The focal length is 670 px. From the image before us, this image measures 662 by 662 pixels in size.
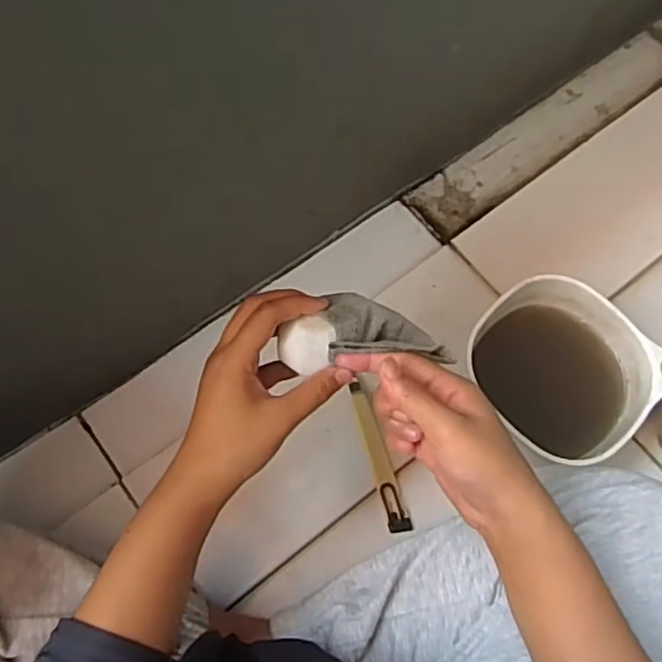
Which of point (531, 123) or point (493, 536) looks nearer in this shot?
point (493, 536)

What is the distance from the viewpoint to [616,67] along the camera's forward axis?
2.605ft

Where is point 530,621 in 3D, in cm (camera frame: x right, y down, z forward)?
(11.4, 16.7, 37.6)

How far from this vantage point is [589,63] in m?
0.794

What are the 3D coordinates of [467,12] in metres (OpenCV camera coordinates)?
(0.107, -0.250, 0.530)

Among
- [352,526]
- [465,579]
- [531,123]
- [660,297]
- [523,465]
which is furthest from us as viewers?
[531,123]

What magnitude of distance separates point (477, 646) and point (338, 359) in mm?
202

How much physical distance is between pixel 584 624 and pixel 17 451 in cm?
50.0

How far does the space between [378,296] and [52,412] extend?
1.082ft

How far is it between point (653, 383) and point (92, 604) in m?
0.436

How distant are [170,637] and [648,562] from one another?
0.966 feet

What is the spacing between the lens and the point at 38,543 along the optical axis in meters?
0.474

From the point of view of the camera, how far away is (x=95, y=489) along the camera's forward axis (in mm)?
603

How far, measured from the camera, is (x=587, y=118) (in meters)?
0.765

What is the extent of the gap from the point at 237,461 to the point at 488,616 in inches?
7.45

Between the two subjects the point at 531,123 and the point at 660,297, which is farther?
the point at 531,123

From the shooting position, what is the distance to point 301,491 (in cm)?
60.6

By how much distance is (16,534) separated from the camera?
47.7cm

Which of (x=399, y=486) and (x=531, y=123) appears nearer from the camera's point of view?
(x=399, y=486)

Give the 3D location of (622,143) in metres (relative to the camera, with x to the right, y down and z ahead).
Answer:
(0.324, -0.207, 0.745)

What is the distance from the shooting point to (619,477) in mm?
469

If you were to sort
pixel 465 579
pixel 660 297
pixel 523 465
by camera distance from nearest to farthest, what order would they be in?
pixel 523 465 → pixel 465 579 → pixel 660 297

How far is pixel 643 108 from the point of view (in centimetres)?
76.4
